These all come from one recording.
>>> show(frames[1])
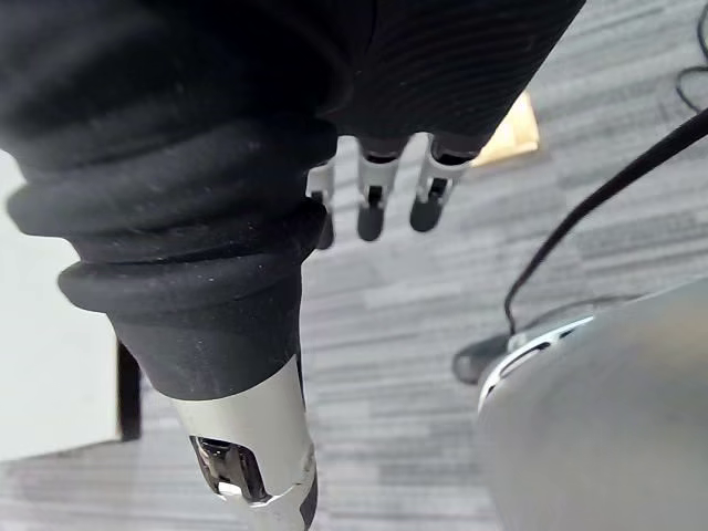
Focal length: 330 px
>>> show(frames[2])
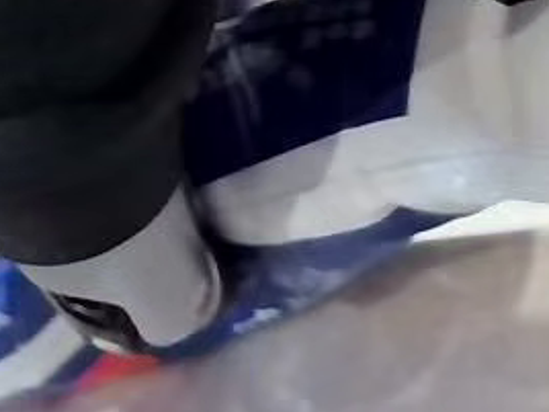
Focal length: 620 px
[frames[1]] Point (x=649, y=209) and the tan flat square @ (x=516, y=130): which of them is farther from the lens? The tan flat square @ (x=516, y=130) is the farther one.
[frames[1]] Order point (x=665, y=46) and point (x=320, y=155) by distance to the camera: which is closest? Closer: point (x=320, y=155)
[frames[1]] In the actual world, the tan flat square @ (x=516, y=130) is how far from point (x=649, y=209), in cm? Just about 24.9 cm.
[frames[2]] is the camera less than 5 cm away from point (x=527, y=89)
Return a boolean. False
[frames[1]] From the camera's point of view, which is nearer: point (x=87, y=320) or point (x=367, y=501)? Point (x=367, y=501) is nearer the lens.
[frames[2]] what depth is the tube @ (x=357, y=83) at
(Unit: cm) 9.9 cm from the camera.
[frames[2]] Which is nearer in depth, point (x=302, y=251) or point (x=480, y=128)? Going with point (x=480, y=128).
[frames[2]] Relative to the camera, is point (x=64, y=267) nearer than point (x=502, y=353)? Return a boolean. True
